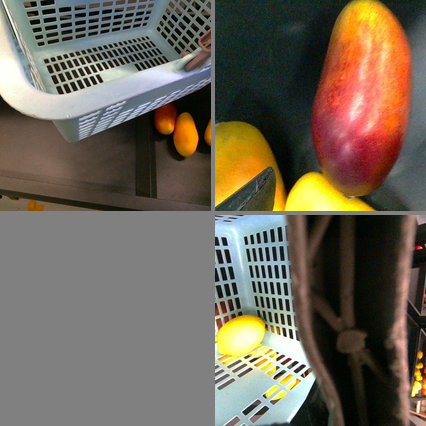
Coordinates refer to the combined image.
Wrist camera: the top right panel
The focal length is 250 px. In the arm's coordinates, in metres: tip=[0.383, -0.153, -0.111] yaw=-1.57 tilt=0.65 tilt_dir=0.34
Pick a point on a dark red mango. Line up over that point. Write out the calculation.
Dark red mango: pixel (362, 94)
Going straight down, the gripper lands at: (388, 168)
Gap right in the image ≈ -0.012 m
Gap up in the image ≈ 0.039 m
Image right, in the arm's axes = (cos(yaw), sin(yaw)) = (cos(-1.57), sin(-1.57)) = (0.001, -1.000)
Image up, in the arm's axes = (-sin(yaw), cos(yaw)) = (1.000, 0.001)
Move = gap right · image right + gap up · image up = -0.012 · (0.001, -1.000) + 0.039 · (1.000, 0.001) = (0.039, 0.012) m
Goal = tip + move = (0.383, -0.153) + (0.039, 0.012) = (0.422, -0.141) m
Length of the move = √(0.039² + 0.012²) = 0.041 m
Lined up before moving (within 0.02 m)? 0.041 ≥ 0.02, so no
